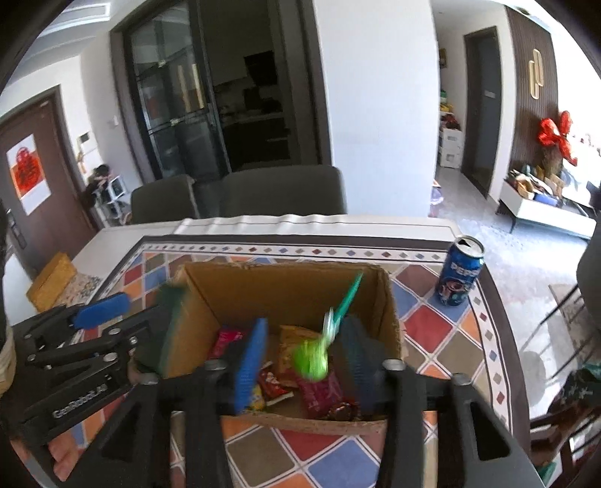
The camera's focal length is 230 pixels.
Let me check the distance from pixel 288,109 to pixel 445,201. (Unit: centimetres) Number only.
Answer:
173.5
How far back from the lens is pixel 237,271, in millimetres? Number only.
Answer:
245
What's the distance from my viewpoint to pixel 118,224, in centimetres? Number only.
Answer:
157.3
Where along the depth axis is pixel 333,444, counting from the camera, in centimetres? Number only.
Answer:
20.6
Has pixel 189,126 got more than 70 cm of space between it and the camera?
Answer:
Yes.
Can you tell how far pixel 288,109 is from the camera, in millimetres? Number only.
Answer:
1257
